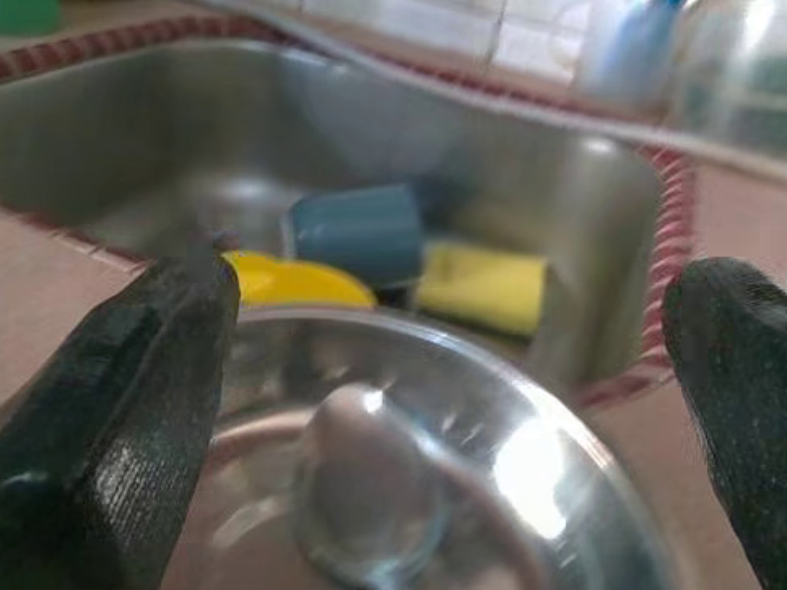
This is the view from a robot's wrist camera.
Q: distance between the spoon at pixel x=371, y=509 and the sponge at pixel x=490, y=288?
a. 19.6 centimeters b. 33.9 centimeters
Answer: b. 33.9 centimeters
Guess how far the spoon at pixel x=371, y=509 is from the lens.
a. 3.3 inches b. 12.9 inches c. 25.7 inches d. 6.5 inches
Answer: d. 6.5 inches
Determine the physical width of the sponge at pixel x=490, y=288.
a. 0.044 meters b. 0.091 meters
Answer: b. 0.091 meters
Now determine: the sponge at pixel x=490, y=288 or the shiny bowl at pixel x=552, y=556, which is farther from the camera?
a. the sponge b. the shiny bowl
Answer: a. the sponge
